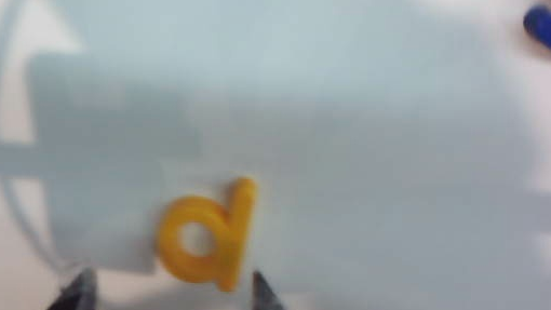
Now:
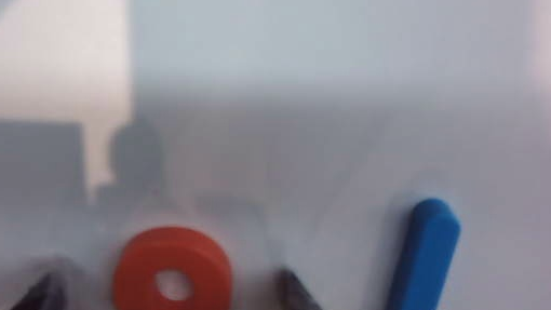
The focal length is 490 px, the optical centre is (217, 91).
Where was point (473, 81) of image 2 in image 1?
out of view
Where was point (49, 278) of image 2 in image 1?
on the gripper
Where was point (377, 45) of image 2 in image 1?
out of view
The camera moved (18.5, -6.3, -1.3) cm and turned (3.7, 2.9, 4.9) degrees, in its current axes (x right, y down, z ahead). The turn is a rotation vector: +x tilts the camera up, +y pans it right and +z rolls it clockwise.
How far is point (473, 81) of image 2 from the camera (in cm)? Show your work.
In image 1: out of view, so can't triangulate
Estimated depth ~ 8.8 cm
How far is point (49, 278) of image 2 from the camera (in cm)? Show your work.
In image 1: it moves with the camera, so can't triangulate
Estimated depth ~ 9.2 cm
